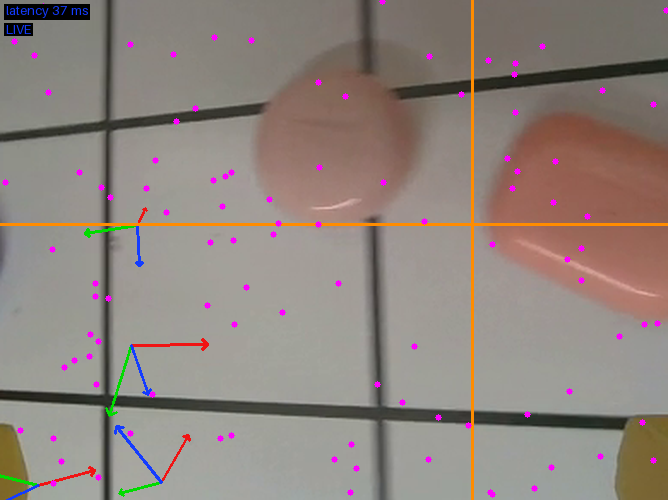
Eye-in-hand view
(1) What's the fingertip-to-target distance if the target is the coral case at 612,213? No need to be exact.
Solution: Approximately 5 in.
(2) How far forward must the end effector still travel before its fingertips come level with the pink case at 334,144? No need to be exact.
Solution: Approximately 5 in.
